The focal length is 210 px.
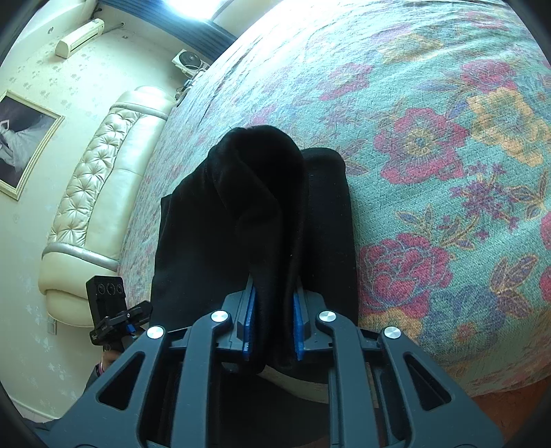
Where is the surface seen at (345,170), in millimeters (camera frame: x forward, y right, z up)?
(166, 59, 44)

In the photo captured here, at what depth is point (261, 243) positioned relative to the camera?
0.373 ft

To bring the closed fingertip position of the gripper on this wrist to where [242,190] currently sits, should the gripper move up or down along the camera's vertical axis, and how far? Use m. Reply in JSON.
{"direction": "up", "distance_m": 0.056}

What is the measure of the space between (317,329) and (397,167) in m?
0.126

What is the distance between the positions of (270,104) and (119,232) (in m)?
1.217

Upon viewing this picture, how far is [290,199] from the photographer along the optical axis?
0.123 meters

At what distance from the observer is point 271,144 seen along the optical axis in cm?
12.1

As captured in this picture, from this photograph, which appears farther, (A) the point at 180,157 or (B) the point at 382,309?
(A) the point at 180,157

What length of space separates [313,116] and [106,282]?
36.8 centimetres

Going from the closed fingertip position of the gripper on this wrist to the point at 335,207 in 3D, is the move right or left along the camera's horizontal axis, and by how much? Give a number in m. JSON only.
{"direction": "right", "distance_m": 0.038}

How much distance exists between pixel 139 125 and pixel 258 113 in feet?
5.125

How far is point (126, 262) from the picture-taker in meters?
0.847

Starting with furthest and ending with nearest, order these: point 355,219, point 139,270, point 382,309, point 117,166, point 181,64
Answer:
point 181,64
point 117,166
point 139,270
point 355,219
point 382,309

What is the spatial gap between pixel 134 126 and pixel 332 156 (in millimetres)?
1775

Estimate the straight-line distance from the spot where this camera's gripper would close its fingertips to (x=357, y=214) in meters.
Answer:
0.075

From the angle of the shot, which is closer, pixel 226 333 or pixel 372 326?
pixel 226 333

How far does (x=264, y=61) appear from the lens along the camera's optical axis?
422 millimetres

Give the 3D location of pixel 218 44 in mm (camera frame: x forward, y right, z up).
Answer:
(2032, -764, 2404)

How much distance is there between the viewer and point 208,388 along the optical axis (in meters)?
0.043

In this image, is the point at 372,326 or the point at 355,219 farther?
the point at 355,219

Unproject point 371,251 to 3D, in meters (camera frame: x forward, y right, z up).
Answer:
(0.130, 0.064, -0.019)

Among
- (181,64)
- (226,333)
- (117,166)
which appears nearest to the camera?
(226,333)

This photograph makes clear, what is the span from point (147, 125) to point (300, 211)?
178.3 cm

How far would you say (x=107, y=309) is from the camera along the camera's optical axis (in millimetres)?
216

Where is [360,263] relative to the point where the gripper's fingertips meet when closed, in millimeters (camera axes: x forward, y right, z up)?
(4, 56, 9)

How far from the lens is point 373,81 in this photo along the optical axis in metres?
0.171

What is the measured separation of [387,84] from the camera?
15.6 centimetres
